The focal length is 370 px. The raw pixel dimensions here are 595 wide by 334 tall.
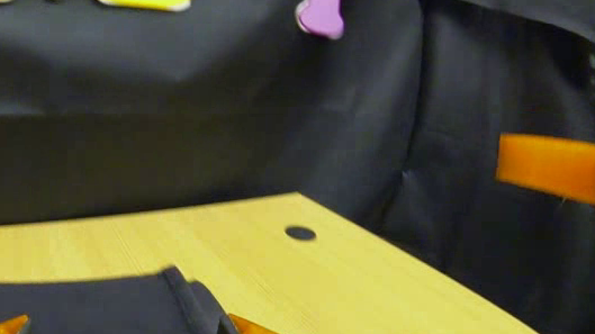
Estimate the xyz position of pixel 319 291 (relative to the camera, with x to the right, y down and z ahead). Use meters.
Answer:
(0.040, 0.179, 0.451)

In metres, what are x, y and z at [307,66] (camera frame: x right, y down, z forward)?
(0.030, -0.201, 0.640)

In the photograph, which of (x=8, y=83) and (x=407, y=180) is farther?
(x=407, y=180)

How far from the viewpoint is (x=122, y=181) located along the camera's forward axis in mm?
482

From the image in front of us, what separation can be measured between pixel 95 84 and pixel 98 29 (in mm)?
84

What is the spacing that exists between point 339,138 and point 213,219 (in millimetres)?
333

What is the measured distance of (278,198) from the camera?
0.717 metres

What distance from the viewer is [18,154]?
0.350 metres

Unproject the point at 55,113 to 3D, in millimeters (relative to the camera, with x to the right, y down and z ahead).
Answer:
(-294, -83, 369)

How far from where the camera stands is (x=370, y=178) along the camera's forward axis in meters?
0.832

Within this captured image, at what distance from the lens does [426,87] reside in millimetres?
772

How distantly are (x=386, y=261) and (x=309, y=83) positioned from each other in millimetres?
371

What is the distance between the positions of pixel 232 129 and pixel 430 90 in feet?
1.555

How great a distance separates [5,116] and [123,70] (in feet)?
0.560

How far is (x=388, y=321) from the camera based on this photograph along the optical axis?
0.425 meters

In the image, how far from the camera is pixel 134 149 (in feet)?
1.560

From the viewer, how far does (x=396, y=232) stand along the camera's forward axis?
0.837 m

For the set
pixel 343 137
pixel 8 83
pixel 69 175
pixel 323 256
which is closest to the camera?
pixel 8 83

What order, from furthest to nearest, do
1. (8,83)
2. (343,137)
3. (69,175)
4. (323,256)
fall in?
1. (343,137)
2. (323,256)
3. (69,175)
4. (8,83)

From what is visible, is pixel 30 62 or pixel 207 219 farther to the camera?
pixel 207 219

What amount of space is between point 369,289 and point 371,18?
0.555m

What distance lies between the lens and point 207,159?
581 mm

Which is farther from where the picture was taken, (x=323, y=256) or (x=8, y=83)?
(x=323, y=256)
